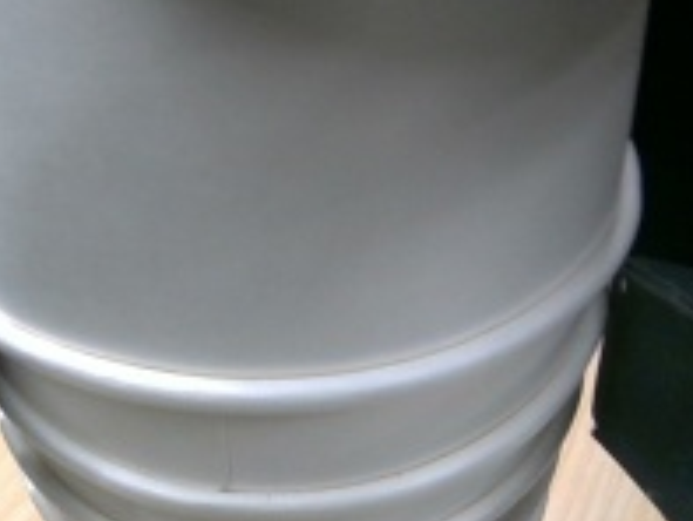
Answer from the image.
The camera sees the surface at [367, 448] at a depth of 7 cm.
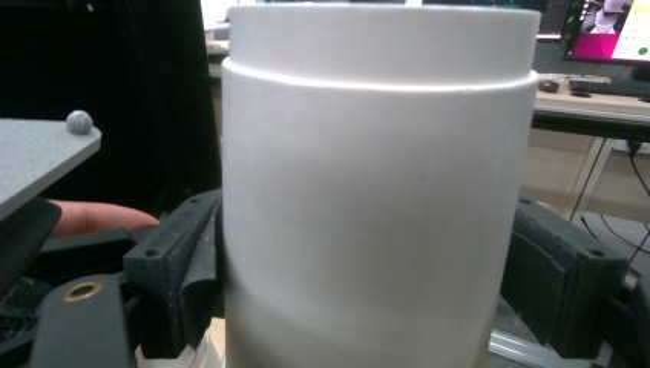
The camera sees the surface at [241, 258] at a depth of 7 cm.
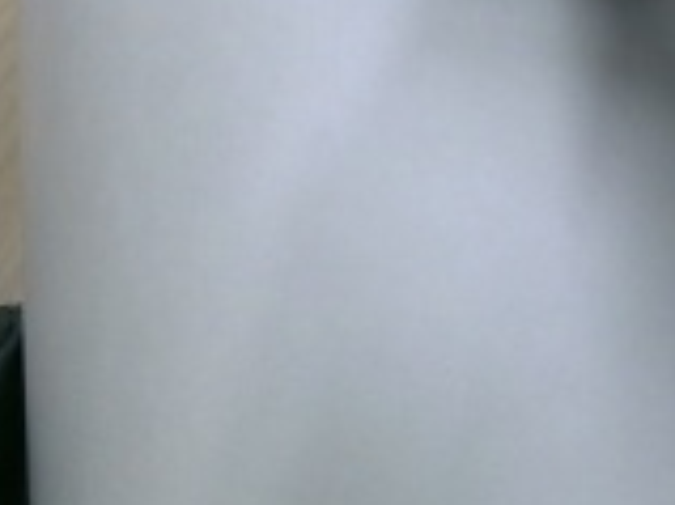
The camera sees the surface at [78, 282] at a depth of 7 cm.
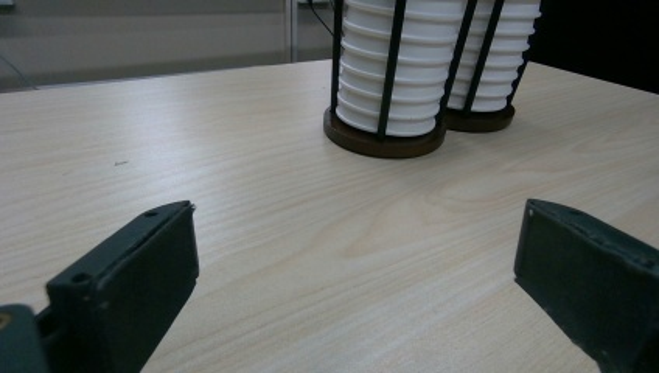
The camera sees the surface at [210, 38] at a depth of 147 cm.
